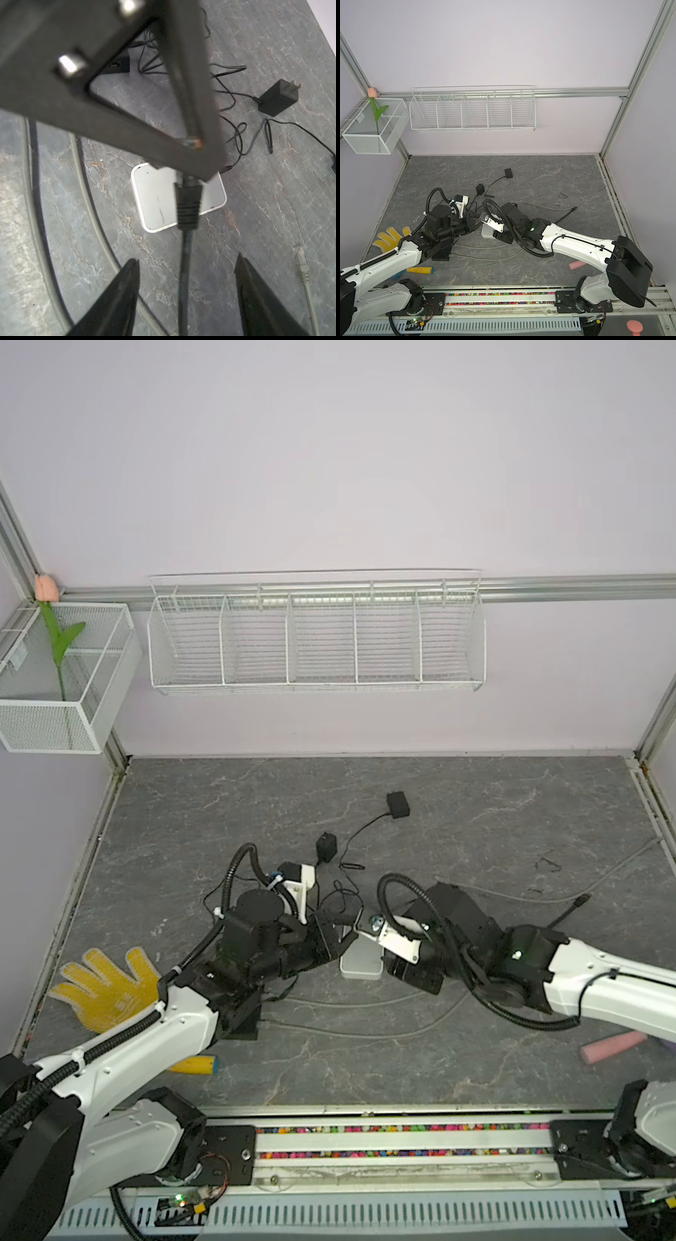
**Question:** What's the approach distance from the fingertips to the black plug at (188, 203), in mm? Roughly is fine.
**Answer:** Around 9mm.

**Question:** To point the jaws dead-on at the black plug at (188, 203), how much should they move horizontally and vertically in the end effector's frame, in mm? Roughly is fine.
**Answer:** Right by 2mm, up by 31mm.

